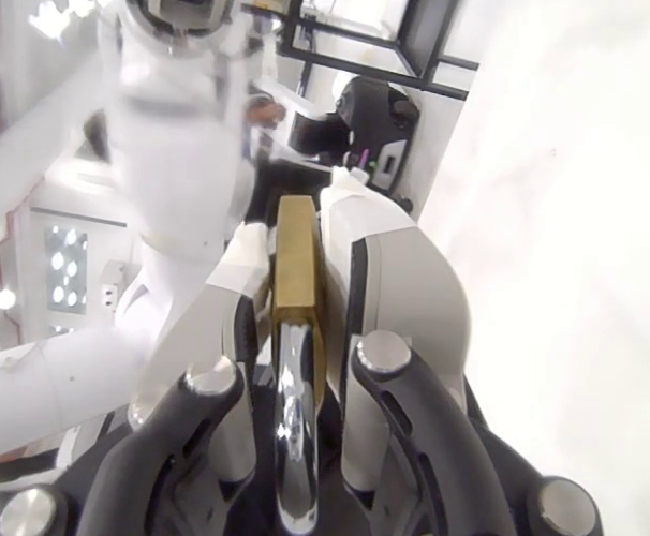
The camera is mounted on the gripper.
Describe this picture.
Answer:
A robot gripper holds a brass-coloured padlock between its fingers, with a white robot arm and a pale surface in view.
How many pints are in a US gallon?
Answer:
There are eight pints in a US gallon.
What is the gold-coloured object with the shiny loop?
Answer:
It is a padlock.
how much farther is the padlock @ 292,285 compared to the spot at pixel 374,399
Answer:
Approximately 0.8 inches
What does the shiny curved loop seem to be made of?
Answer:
It seems to be made of polished metal.
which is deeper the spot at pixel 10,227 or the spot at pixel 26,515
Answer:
The spot at pixel 10,227
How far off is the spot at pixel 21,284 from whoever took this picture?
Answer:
Approximately 194.9 inches
